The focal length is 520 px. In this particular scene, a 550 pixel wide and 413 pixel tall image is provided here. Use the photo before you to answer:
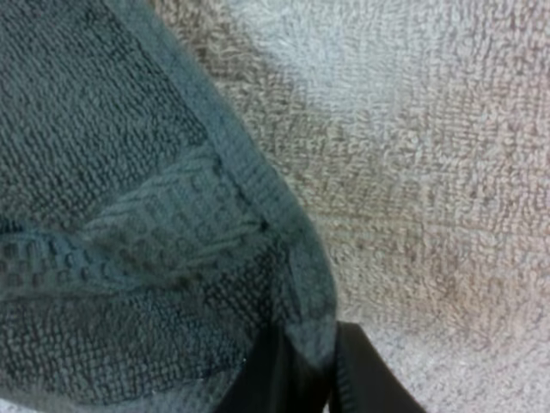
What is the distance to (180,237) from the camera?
0.13 m

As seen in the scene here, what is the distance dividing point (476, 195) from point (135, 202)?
0.09 m

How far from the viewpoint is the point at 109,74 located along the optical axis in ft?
0.43

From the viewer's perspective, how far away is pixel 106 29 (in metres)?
0.13

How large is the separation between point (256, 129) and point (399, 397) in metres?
0.10

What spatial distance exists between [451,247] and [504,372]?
47 mm

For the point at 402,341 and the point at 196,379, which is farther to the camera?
the point at 402,341

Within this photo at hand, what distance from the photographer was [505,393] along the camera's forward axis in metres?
0.17

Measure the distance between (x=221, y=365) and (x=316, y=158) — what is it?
0.06 m

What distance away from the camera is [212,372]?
5.27 inches

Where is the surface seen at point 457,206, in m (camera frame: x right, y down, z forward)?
(0.050, -0.002, 0.148)

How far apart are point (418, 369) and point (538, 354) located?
0.04 m

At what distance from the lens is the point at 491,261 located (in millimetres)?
153

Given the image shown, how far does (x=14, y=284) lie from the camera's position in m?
0.14

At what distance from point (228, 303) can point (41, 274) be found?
0.160 ft

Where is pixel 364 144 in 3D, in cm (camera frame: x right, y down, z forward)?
(2.3, -2.0, 14.5)

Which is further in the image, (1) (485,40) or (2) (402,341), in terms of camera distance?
(2) (402,341)

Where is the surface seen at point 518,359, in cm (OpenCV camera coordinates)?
(7.3, 4.5, 16.3)

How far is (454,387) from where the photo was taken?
170 millimetres

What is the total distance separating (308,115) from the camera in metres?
0.14

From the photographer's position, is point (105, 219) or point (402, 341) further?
point (402, 341)
